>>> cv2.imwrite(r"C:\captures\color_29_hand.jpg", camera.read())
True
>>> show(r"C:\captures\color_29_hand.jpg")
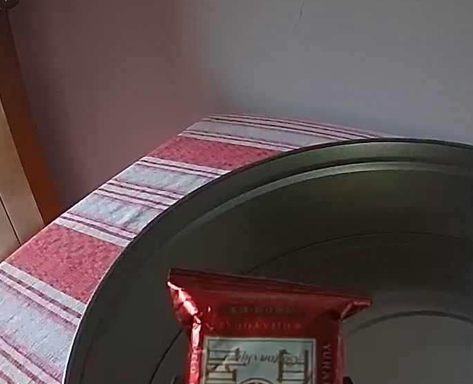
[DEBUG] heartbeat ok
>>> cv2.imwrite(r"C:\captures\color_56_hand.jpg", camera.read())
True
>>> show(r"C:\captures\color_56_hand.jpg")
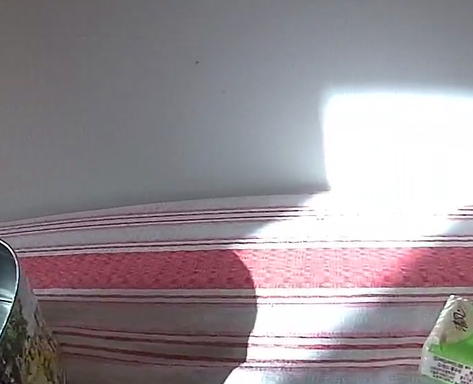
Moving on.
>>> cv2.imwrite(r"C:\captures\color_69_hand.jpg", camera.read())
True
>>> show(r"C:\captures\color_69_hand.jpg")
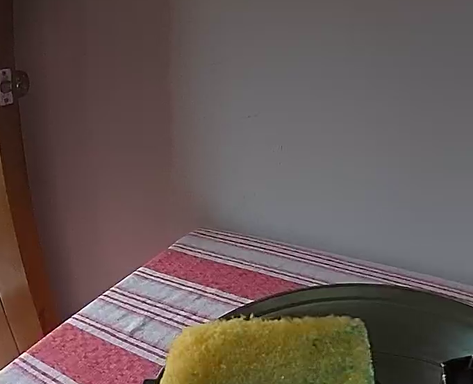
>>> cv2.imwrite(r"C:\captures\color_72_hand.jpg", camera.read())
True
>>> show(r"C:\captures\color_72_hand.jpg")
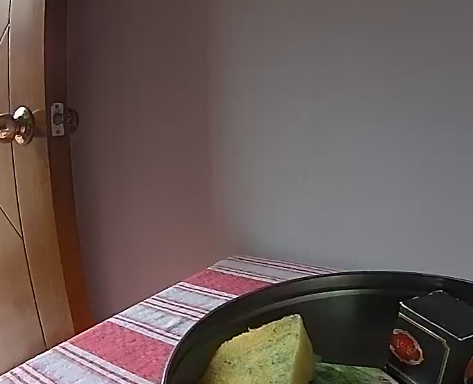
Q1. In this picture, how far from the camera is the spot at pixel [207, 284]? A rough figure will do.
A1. Approximately 49 centimetres

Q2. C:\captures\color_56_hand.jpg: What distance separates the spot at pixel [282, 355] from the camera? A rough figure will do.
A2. Approximately 22 centimetres

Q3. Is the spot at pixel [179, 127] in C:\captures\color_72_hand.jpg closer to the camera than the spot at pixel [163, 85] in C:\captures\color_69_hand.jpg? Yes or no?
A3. No

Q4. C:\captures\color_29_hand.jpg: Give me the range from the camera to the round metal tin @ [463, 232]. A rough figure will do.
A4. Approximately 22 centimetres

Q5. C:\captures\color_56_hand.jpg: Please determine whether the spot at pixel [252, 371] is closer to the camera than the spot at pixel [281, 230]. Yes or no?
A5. Yes

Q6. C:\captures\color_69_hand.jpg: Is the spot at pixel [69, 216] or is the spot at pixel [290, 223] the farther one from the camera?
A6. The spot at pixel [69, 216]

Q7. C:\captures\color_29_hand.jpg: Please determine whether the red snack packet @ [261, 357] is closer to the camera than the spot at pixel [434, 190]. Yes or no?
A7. Yes

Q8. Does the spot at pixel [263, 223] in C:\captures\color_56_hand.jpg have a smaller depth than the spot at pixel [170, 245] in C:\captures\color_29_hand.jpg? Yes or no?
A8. No

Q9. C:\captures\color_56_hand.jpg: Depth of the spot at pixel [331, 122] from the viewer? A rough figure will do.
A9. Approximately 40 centimetres

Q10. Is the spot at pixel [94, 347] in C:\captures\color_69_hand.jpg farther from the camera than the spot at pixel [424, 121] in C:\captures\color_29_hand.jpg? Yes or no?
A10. No

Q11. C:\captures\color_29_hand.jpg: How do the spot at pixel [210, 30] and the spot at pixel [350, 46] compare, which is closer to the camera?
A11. The spot at pixel [350, 46]

